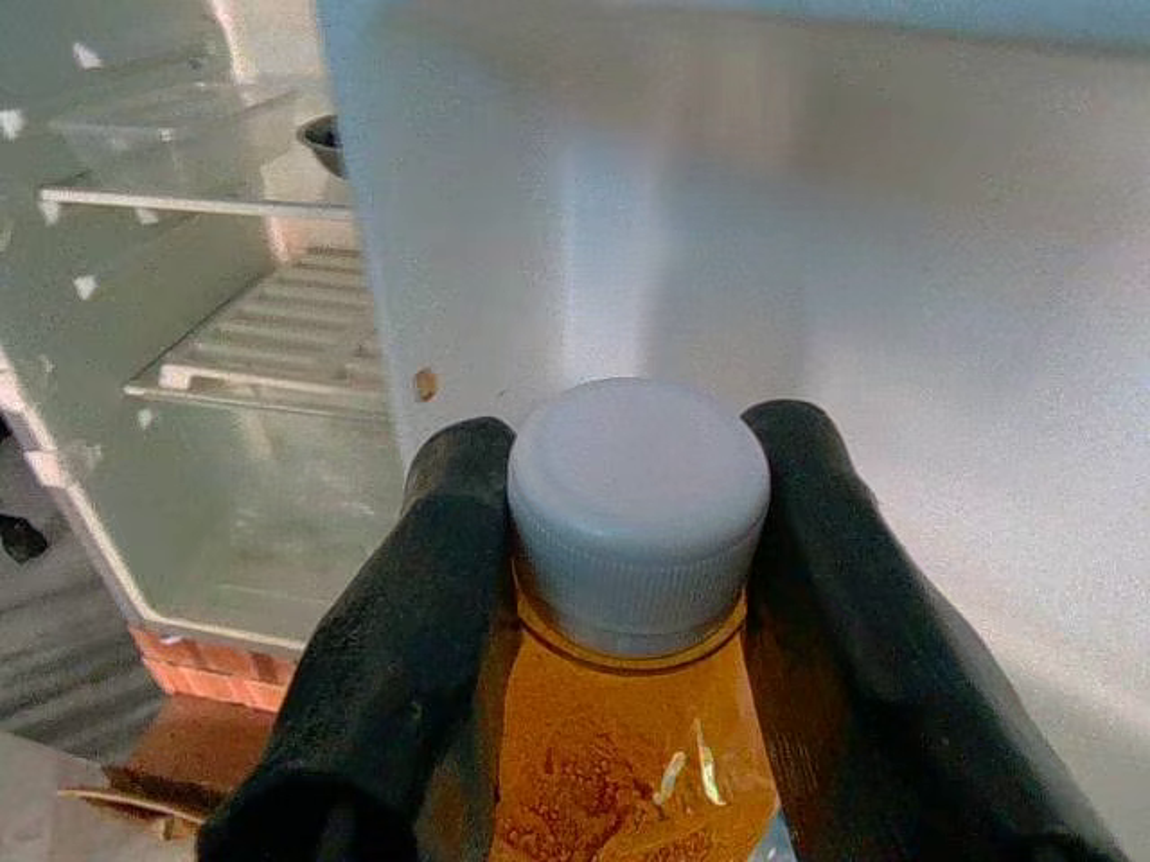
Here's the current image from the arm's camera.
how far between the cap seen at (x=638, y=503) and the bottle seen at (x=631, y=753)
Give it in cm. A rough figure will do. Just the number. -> 4
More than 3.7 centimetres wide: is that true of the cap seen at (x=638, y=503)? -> no
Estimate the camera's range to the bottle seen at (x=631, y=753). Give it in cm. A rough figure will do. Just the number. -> 9
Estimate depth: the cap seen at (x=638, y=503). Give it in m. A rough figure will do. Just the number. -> 0.07
